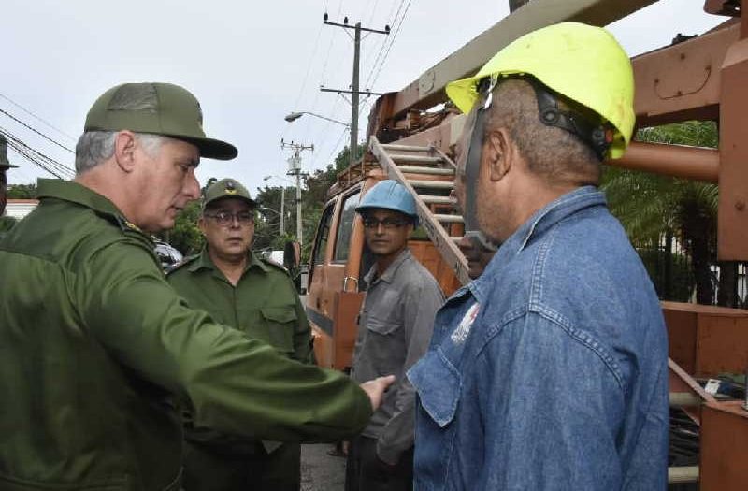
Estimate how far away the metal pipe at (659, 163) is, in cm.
226.4
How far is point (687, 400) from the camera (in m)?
2.189
